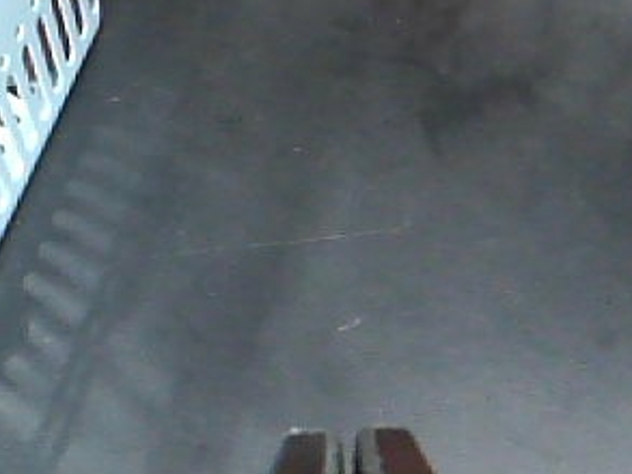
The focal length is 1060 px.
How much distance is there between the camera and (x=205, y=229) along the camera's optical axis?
0.46 metres

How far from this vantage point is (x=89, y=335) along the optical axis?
0.43 m

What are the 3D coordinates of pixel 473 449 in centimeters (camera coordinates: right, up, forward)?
(5.9, -7.9, 40.0)

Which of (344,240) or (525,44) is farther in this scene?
(525,44)

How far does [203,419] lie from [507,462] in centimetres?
11.5

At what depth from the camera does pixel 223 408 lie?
1.360ft

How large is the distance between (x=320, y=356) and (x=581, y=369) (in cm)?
10.1

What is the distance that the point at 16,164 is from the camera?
45.7cm

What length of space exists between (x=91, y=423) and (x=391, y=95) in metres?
0.20

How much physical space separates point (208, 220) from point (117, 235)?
3.9 centimetres

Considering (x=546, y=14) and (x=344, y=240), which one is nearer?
(x=344, y=240)

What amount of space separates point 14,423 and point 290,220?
5.38 inches

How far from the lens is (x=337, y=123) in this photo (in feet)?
1.59

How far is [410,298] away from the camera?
1.427ft

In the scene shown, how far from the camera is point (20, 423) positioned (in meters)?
0.42

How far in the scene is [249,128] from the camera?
0.49 metres

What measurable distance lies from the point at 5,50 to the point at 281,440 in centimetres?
18.2

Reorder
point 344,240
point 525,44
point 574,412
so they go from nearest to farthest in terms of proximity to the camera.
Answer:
point 574,412, point 344,240, point 525,44

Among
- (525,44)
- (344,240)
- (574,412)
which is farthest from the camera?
(525,44)

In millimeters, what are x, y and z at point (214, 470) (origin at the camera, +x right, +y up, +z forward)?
(-37, -87, 402)

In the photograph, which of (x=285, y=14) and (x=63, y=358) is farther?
(x=285, y=14)

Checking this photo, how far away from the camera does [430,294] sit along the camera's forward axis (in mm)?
435

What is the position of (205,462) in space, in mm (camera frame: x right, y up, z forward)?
(-40, -84, 404)
